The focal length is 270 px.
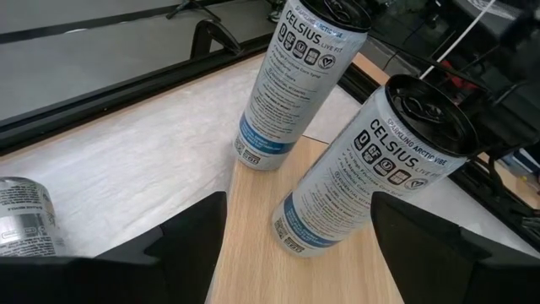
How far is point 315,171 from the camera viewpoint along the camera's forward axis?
0.586ft

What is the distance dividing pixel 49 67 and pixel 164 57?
562 millimetres

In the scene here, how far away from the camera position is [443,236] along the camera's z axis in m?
0.068

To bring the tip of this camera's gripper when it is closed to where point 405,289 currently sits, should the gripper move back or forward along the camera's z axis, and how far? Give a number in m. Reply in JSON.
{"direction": "back", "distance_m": 0.026}

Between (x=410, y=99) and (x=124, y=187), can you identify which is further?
(x=124, y=187)

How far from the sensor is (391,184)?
14.0cm

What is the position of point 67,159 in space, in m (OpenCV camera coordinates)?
(-0.192, 0.004, 0.253)

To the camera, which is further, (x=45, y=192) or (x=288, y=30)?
(x=45, y=192)

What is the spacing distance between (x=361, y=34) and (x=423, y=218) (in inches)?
5.00

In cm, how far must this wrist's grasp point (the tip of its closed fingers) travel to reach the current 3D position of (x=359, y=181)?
5.4

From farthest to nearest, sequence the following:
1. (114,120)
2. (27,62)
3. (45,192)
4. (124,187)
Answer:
(27,62) → (114,120) → (124,187) → (45,192)

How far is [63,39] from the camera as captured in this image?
140.7 cm

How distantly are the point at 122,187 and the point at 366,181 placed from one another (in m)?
0.223

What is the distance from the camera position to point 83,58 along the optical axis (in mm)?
1380

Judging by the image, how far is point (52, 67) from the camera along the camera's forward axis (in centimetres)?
128.6

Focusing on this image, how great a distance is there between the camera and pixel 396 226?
0.087 metres

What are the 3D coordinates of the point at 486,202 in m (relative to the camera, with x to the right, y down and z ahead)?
(0.359, 0.080, 0.453)

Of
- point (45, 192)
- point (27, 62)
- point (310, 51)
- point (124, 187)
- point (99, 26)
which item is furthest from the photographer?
point (99, 26)

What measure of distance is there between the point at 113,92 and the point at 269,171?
195 millimetres

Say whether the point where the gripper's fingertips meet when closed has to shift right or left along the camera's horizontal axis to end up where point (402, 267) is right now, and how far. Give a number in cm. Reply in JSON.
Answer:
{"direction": "right", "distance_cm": 3.0}

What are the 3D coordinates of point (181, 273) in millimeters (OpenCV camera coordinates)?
(-22, 29, 67)

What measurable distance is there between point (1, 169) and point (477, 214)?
1.968 feet

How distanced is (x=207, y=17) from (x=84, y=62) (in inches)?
38.62

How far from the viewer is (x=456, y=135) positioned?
135 millimetres

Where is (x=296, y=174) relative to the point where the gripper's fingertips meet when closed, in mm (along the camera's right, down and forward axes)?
(16, 2, 182)

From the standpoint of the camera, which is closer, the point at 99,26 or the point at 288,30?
the point at 288,30

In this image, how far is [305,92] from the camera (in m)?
0.192
